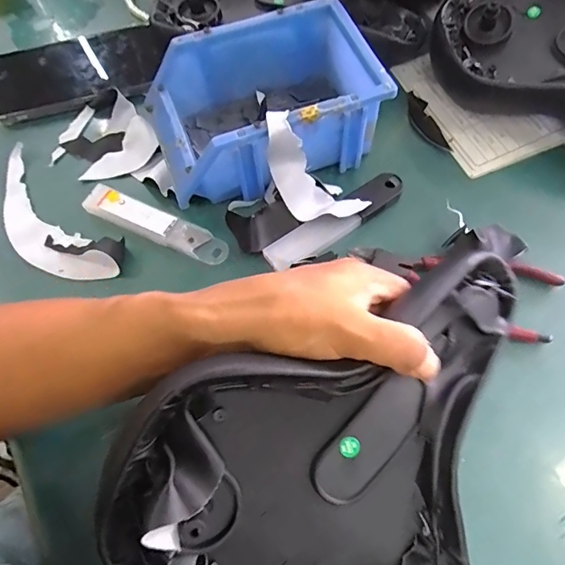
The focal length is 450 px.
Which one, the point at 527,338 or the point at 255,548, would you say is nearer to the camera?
the point at 255,548

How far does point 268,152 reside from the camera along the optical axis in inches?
13.02

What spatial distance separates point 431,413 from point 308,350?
0.255 feet

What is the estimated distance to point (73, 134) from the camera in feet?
1.389

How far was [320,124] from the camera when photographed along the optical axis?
33.6cm

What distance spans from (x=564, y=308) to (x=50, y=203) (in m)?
0.420

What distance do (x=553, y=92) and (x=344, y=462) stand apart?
33.0 cm

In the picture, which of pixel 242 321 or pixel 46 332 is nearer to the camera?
pixel 242 321

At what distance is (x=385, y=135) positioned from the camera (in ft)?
1.311

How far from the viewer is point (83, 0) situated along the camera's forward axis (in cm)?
51.6

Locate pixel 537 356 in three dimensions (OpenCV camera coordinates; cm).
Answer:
(18.3, 5.3, 31.3)

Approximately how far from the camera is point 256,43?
37.9cm

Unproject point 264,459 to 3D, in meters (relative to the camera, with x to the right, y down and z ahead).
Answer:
(-0.008, 0.087, 0.222)

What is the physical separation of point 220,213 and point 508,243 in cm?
22.9

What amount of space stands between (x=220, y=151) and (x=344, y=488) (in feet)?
0.751

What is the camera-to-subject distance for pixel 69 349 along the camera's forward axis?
0.782 ft

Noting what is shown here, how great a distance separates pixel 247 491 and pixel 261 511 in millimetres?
13

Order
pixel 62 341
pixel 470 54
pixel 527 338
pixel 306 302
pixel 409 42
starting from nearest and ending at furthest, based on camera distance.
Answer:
1. pixel 306 302
2. pixel 62 341
3. pixel 527 338
4. pixel 470 54
5. pixel 409 42

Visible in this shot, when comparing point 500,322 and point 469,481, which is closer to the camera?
point 500,322

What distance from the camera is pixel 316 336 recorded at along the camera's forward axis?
8.11 inches

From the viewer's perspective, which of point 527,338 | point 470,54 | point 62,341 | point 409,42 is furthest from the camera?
point 409,42

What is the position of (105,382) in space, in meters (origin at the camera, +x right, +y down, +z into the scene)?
(-0.094, 0.053, 0.241)

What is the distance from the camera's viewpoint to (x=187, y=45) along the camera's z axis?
1.187 ft
